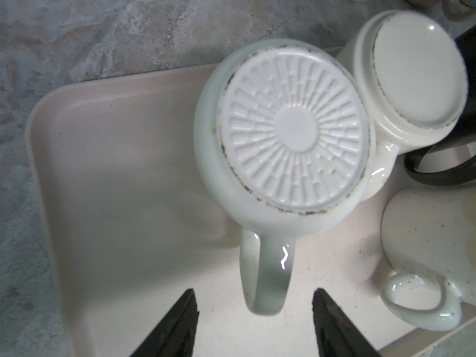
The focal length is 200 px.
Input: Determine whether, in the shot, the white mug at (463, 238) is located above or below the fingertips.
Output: above
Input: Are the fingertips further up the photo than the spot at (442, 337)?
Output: yes
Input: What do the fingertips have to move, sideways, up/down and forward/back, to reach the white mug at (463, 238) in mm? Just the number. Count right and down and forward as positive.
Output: 136, -1, 37
